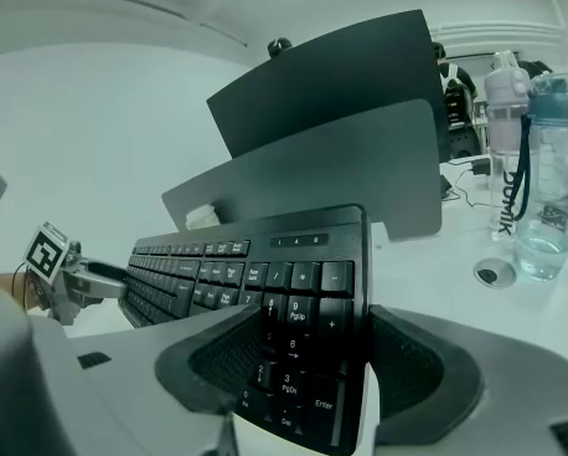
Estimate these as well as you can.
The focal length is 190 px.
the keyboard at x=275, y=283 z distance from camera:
4.5 in
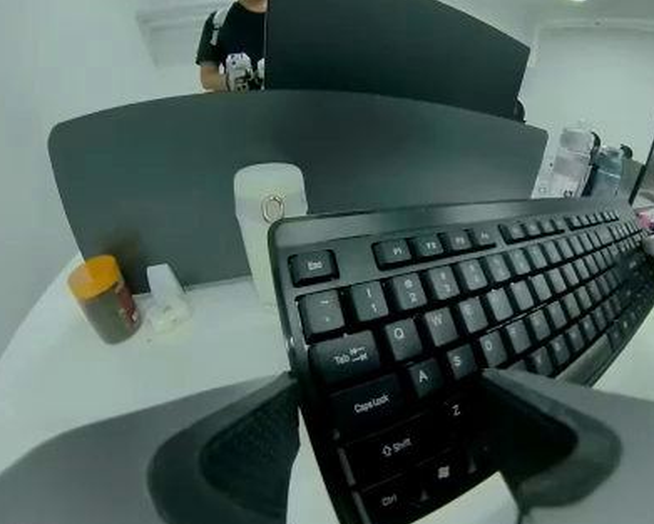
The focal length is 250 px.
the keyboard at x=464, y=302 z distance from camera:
4.0 in
